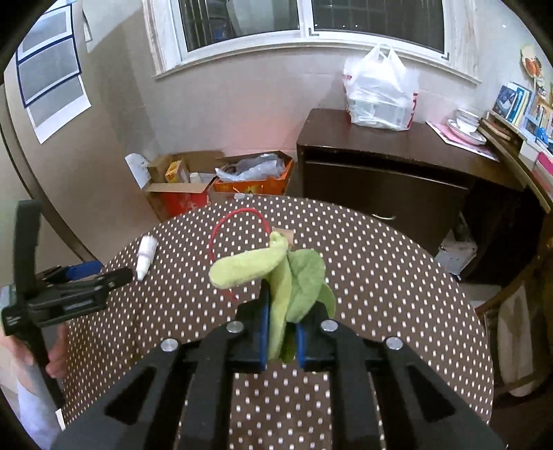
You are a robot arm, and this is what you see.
dark cabinet position in the image:
(380, 180)
can see the white plastic bag:
yes
